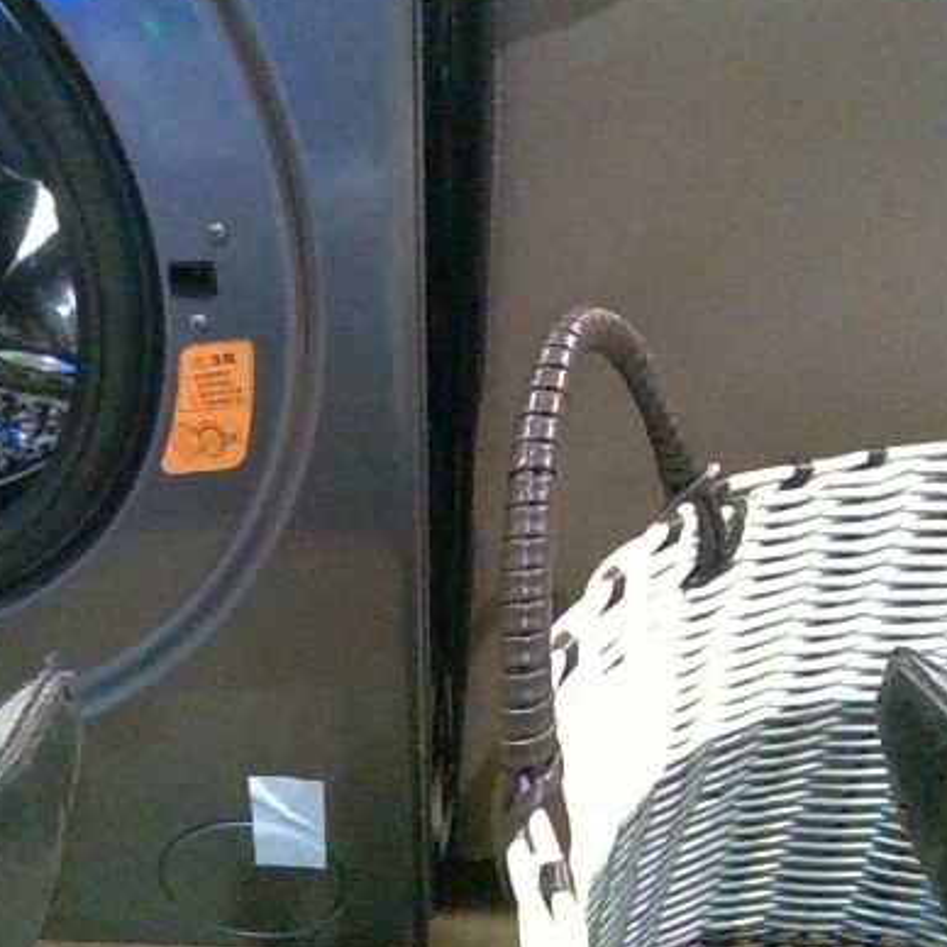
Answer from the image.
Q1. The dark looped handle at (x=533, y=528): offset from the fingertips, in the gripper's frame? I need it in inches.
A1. 1.0 in to the right / 1.8 in down / 3.8 in forward

